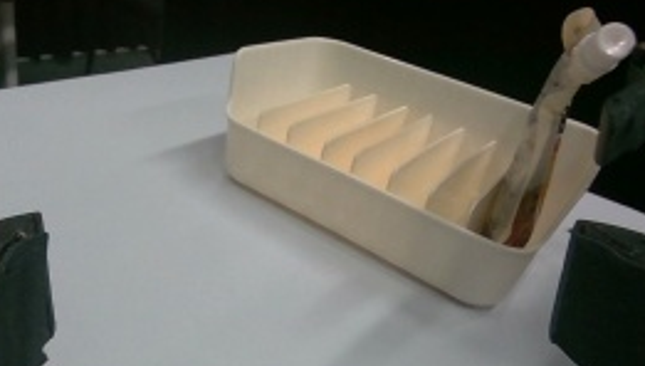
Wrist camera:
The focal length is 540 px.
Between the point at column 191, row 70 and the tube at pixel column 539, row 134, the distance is 42.3 centimeters.
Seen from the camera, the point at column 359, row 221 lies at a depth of 34.4 centimeters.
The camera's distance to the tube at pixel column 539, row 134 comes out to 30.7 centimeters.
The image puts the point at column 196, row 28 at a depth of 152.3 centimeters.
